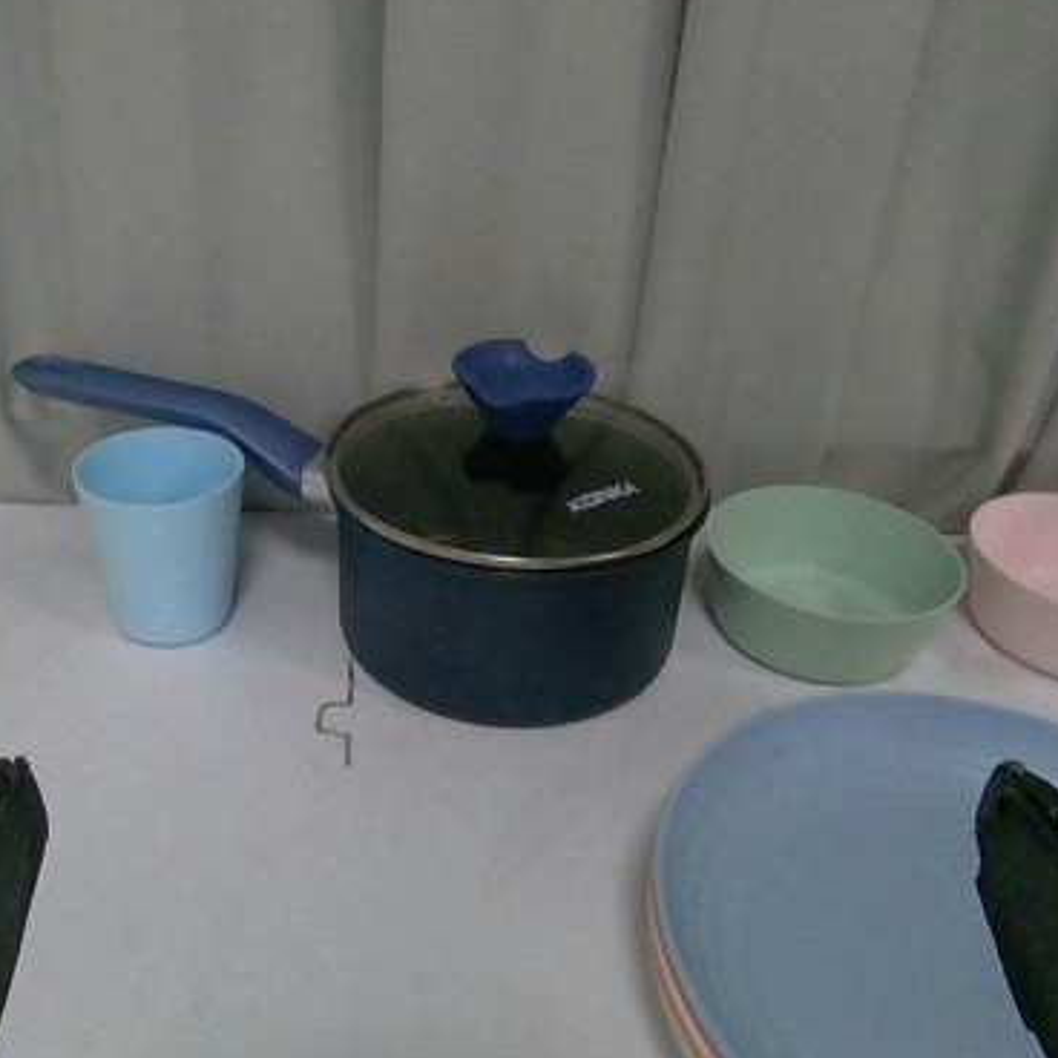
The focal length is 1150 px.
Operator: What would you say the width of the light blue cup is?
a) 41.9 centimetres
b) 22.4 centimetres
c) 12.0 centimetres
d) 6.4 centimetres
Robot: d)
